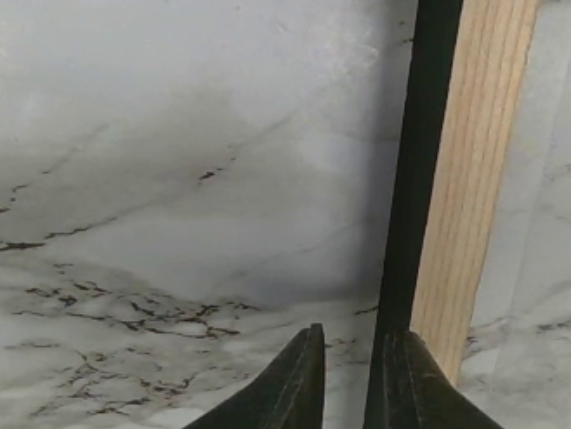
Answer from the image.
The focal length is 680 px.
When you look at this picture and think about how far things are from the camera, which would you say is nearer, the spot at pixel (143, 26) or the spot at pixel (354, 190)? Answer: spot at pixel (143, 26)
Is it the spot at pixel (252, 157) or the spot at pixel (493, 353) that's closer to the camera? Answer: spot at pixel (252, 157)
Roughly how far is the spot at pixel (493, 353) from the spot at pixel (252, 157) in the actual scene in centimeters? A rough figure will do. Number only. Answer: 9
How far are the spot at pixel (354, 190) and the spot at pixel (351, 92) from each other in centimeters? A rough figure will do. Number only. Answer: 2
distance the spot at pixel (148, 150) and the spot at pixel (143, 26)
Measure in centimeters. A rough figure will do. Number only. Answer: 2
